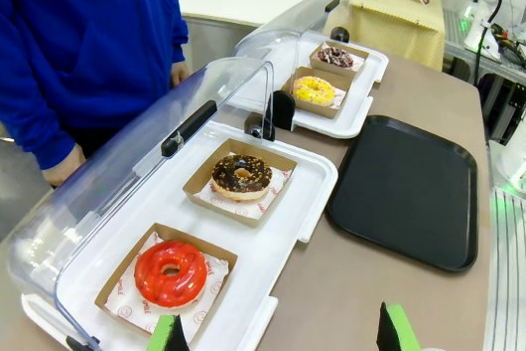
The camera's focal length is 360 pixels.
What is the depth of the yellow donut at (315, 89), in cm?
77.1
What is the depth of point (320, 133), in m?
0.69
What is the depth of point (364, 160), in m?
0.64
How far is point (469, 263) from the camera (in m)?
0.48
